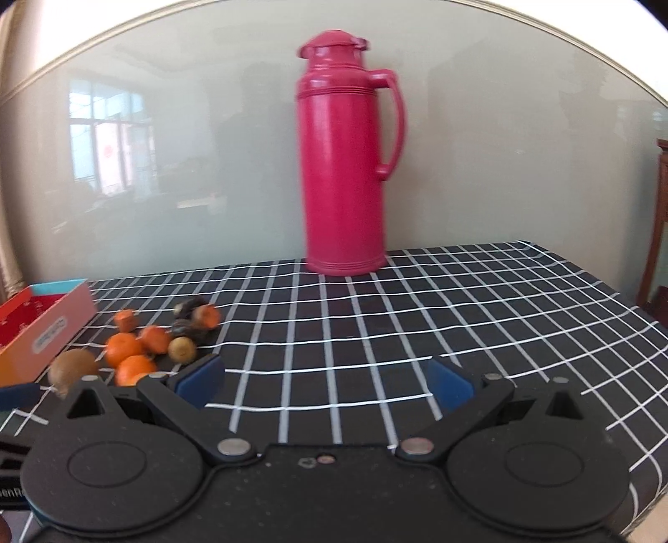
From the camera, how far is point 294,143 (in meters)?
0.508

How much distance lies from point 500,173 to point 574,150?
0.255 meters

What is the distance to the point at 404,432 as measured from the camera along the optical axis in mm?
202

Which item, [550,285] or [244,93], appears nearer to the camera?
[550,285]

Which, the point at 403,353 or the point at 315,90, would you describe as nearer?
the point at 403,353

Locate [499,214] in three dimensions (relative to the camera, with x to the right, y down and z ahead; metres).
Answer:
(0.362, -0.146, 0.573)

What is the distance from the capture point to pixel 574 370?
222 millimetres

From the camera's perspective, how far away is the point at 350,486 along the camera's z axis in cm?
4.6

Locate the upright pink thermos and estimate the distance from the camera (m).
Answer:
(344, 154), 0.411 m

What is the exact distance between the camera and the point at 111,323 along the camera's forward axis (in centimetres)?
36.3

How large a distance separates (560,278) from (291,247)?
48.1 cm

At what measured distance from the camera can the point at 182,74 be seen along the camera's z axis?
1.431ft

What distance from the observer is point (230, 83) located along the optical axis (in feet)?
1.492

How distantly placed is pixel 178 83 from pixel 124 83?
5.14 inches

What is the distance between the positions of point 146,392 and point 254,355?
231mm

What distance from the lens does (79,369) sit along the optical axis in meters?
0.214

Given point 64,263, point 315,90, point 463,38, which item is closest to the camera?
point 315,90

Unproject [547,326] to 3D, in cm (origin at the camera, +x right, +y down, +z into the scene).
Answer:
(25.5, 4.9, 29.5)
